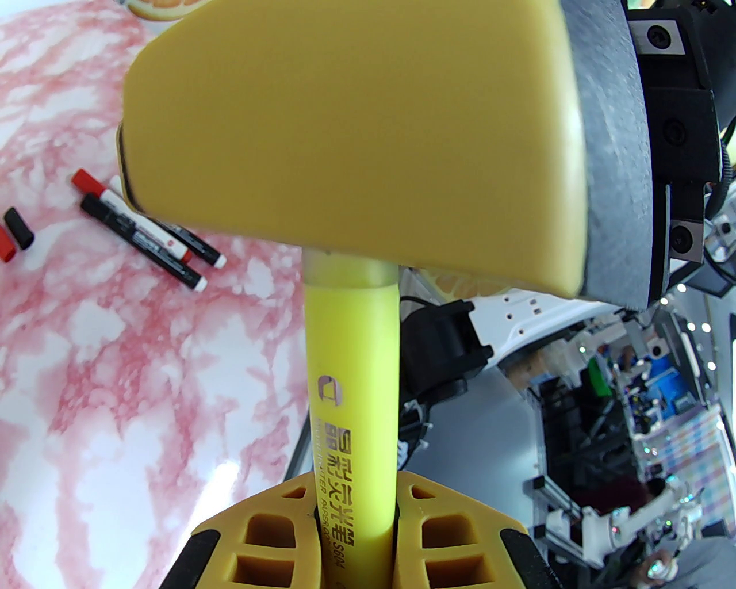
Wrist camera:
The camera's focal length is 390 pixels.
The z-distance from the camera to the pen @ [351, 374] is 0.054 m.
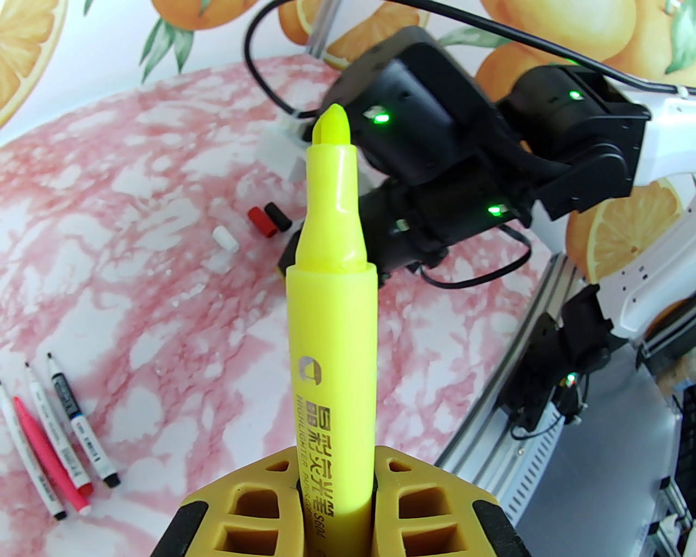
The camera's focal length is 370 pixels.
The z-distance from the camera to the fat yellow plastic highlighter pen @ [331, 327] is 0.054 m.
